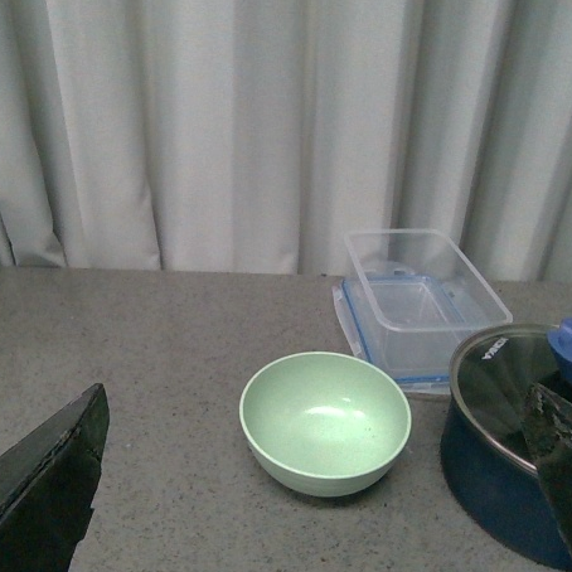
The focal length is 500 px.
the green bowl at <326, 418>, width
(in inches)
5.0 in
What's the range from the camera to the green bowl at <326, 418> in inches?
17.5 in
